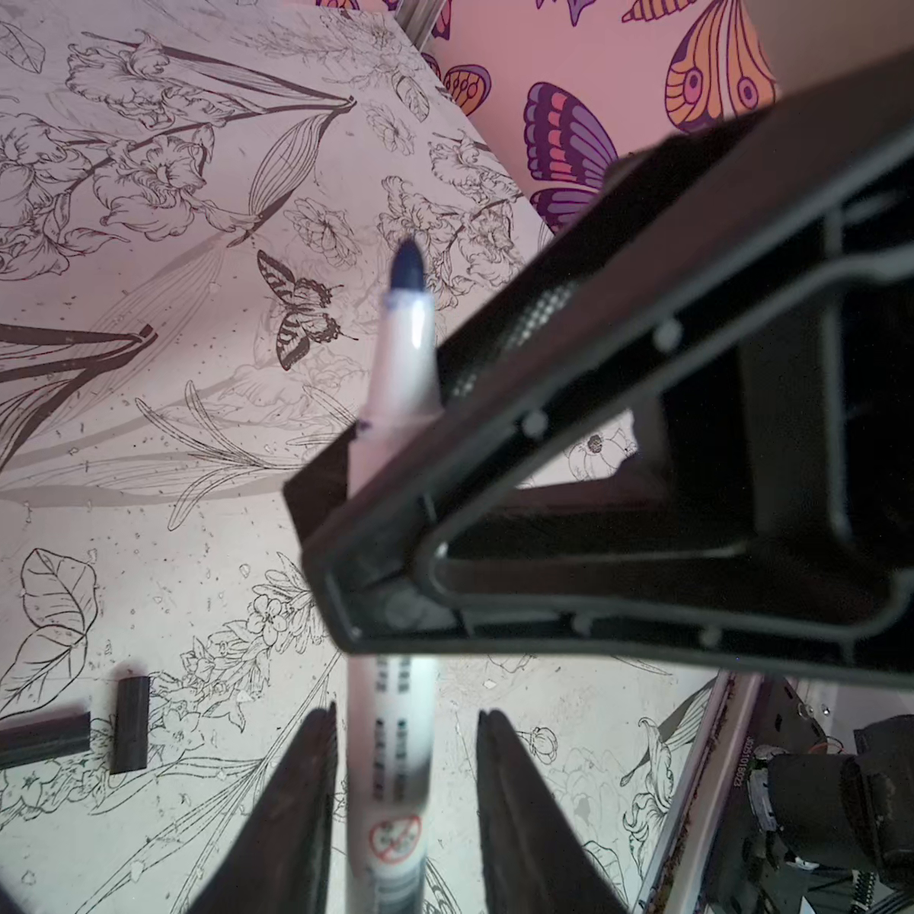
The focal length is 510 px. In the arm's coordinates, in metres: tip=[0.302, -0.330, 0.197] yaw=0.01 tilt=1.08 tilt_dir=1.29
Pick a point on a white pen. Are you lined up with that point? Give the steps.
White pen: pixel (391, 683)
Going straight down, the gripper lands at: (401, 743)
Error right in the image ≈ -0.013 m
Error up in the image ≈ 0.006 m
Image right, in the arm's axes = (cos(yaw), sin(yaw)) = (cos(0.01), sin(0.01)) = (1.000, 0.010)
Image up, in the arm's axes = (-sin(yaw), cos(yaw)) = (-0.010, 1.000)
Move = error right · image right + error up · image up = -0.013 · (1.000, 0.010) + 0.006 · (-0.010, 1.000) = (-0.013, 0.006) m
New position = tip + move = (0.302, -0.330) + (-0.013, 0.006) = (0.289, -0.324) m
Distance to move = √((-0.013)² + 0.006²) = 0.014 m
Lined up (within 0.02 m)? 0.014 < 0.02, so yes
